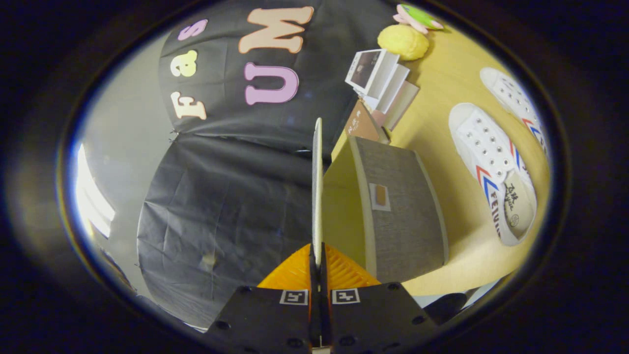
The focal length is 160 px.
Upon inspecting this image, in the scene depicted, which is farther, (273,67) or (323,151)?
(323,151)

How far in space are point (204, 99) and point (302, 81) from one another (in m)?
0.687

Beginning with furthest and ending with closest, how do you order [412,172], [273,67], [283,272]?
[273,67]
[412,172]
[283,272]

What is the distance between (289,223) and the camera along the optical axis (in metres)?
0.899

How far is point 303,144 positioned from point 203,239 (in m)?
0.994

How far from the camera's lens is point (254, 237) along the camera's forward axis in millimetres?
816

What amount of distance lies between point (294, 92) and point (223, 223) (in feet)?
3.136

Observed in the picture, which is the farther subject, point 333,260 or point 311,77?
point 311,77

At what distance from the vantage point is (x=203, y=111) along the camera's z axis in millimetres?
836

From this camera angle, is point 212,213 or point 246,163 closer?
point 212,213

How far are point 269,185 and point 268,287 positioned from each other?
3.186ft

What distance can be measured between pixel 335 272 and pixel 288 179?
990mm

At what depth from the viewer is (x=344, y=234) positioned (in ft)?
1.203

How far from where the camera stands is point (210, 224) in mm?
788

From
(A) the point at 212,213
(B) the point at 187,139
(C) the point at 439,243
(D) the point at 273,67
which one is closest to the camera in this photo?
(C) the point at 439,243

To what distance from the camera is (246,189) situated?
95.4 cm

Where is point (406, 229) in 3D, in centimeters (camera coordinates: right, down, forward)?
(12.2, 7.3, 19.0)

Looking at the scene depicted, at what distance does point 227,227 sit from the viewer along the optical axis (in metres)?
0.807

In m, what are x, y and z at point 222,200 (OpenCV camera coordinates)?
(-0.598, 0.123, 0.884)

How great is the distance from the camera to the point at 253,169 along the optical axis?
3.389 feet

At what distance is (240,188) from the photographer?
0.949 m

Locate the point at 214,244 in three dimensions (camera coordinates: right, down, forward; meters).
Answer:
(-0.608, 0.407, 0.735)

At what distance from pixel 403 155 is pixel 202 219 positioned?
1068mm
